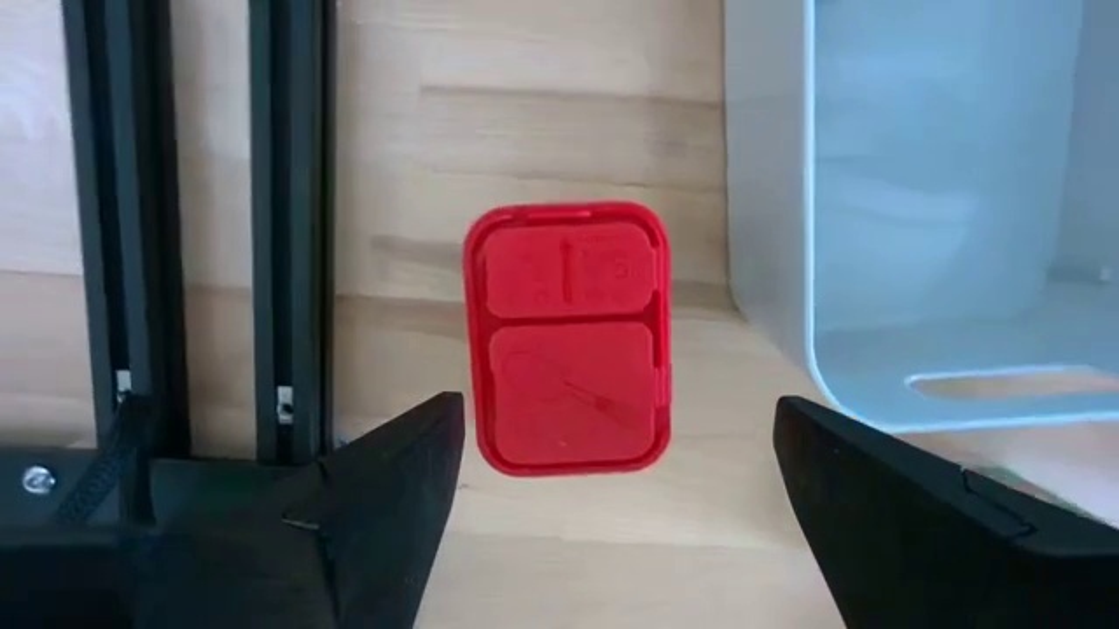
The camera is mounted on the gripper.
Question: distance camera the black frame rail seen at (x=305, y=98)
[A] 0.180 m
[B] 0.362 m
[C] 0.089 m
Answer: [A]

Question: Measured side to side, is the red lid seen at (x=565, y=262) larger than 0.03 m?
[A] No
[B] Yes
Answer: [B]

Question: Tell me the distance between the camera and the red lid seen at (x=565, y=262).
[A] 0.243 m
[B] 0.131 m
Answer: [B]

